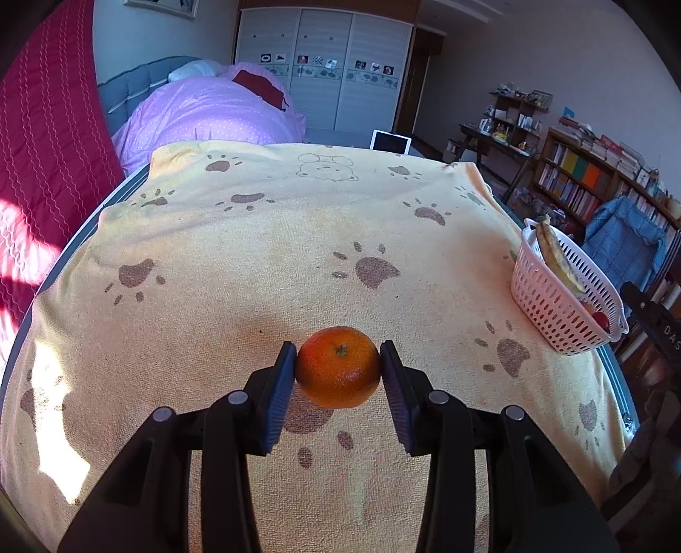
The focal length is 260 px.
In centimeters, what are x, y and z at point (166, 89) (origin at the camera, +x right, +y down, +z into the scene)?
(-91.4, -102.0, 88.3)

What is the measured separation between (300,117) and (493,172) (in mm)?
2303

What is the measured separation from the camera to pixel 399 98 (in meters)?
3.01

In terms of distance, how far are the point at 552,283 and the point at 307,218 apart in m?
0.26

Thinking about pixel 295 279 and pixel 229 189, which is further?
pixel 229 189

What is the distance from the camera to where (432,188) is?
40.6 cm

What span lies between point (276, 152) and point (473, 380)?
44.9 centimetres

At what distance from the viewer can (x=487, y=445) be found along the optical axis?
5.9cm

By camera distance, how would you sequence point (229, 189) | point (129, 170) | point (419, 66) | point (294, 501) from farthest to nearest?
point (419, 66) > point (129, 170) > point (229, 189) > point (294, 501)

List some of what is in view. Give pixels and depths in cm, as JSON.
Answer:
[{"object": "mandarin", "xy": [339, 367], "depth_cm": 10.4}, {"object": "purple quilt", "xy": [209, 115], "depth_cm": 78.5}, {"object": "yellow paw-print towel", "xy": [264, 264], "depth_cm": 23.2}]

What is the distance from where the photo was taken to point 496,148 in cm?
200.6

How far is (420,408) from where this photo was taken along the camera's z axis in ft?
0.24

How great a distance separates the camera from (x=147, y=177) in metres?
0.36

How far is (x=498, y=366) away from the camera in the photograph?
0.19m

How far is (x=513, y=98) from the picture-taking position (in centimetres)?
183.7

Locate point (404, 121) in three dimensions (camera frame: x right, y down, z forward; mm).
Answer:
(1390, -3327, 4608)

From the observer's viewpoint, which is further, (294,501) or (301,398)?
(301,398)

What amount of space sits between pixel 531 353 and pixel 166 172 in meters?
0.57
